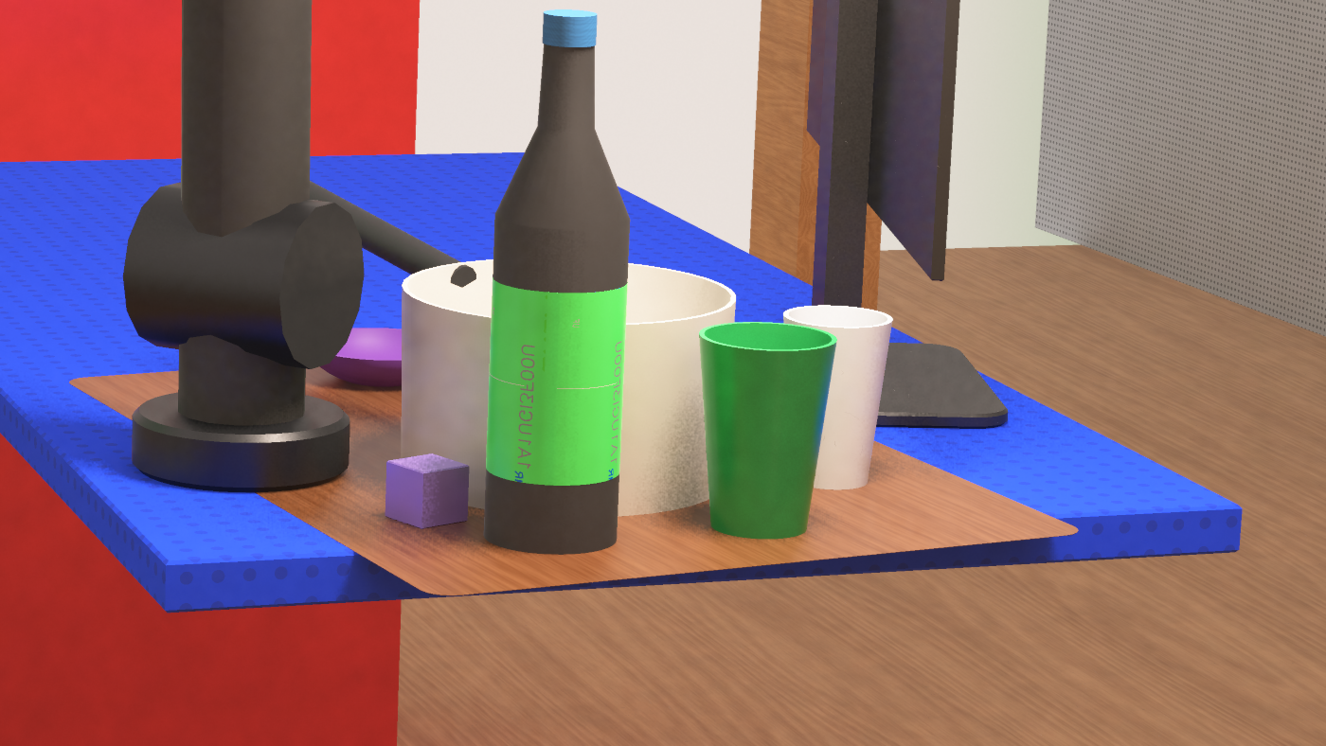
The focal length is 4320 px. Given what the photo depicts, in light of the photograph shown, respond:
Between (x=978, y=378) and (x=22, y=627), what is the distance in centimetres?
159.0

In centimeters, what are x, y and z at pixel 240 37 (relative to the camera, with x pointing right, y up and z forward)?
(-24.5, 19.4, 249.7)

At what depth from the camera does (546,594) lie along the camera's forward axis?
5357 millimetres

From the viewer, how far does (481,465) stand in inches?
99.03

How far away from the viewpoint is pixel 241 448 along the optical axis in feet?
8.283

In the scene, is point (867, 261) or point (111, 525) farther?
point (867, 261)

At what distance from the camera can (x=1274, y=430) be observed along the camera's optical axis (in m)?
6.432

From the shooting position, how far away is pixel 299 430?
8.346 ft

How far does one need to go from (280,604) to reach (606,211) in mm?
284

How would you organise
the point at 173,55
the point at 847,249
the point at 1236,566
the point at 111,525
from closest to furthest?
the point at 111,525 < the point at 847,249 < the point at 173,55 < the point at 1236,566

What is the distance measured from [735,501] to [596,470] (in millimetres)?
96

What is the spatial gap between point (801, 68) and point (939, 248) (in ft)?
10.831

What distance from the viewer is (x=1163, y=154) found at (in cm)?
757.8

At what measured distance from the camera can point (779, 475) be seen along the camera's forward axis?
8.101 feet

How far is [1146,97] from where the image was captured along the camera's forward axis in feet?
25.004

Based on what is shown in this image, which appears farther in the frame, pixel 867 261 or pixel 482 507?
pixel 867 261

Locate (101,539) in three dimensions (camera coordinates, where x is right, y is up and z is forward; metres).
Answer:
(-0.327, -0.097, 2.518)
